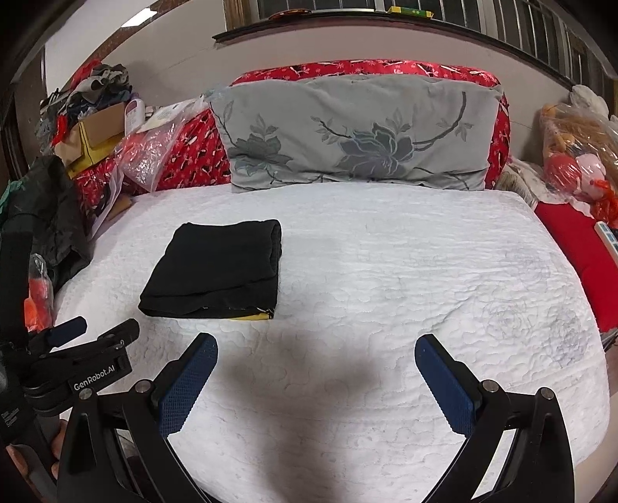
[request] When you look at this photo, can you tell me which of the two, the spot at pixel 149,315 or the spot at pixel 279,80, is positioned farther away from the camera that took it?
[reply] The spot at pixel 279,80.
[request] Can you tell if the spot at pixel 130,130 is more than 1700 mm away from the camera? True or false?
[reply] False.
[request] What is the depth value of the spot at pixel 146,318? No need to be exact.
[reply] 273 mm.
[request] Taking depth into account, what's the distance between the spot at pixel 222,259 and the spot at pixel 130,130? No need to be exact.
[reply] 904 mm.
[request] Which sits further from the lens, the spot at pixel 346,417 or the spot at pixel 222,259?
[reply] The spot at pixel 222,259.
